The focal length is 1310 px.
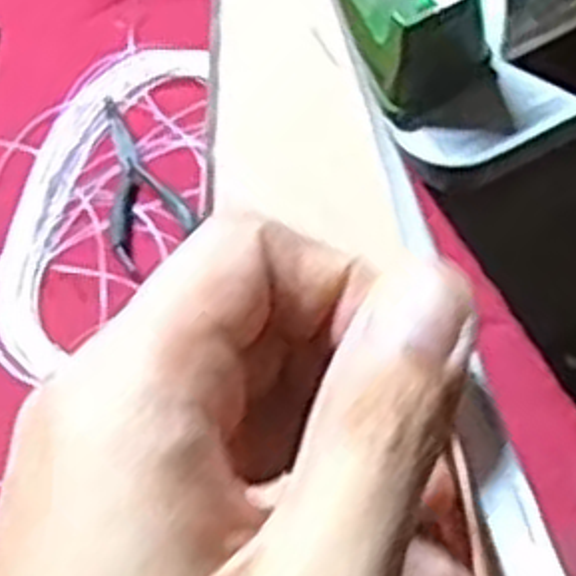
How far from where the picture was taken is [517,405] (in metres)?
0.696

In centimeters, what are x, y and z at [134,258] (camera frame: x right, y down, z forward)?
(-9.0, -1.8, 77.7)

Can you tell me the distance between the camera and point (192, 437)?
20.8 cm

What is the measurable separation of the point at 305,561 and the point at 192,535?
0.69 inches

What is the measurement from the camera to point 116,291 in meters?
0.763

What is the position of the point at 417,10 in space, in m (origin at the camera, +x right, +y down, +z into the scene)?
(0.073, -0.156, 0.724)

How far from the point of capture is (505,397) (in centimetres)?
70.3

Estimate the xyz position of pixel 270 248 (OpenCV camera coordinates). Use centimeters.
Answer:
(-0.3, -0.7, 23.6)

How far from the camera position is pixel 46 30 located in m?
0.839

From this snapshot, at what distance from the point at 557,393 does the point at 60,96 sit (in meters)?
0.353

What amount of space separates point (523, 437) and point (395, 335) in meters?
0.493

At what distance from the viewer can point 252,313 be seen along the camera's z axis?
9.08 inches

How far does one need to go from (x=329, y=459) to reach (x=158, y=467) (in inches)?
1.06

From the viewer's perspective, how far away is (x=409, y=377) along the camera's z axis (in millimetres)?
212

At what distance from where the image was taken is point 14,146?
0.804 m

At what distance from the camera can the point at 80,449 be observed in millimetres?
206
